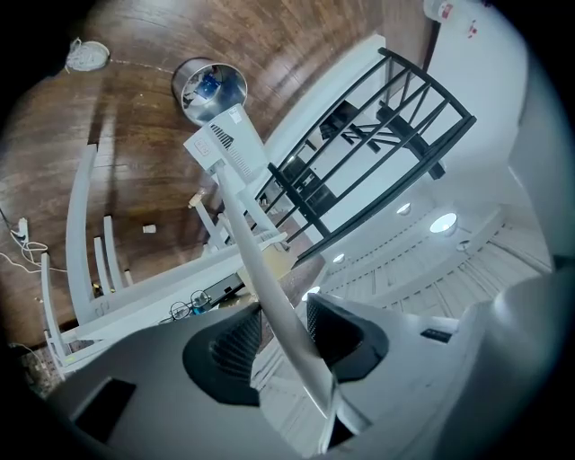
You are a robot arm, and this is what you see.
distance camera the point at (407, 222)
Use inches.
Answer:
161.1
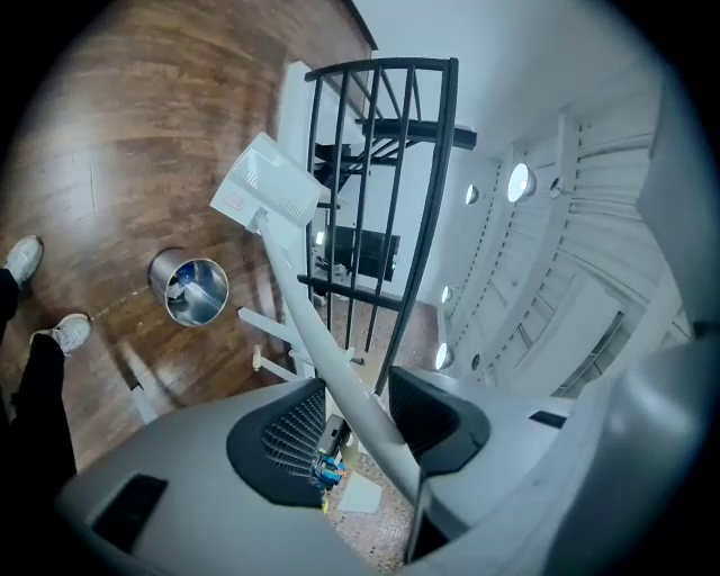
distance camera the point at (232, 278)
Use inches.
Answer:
34.1
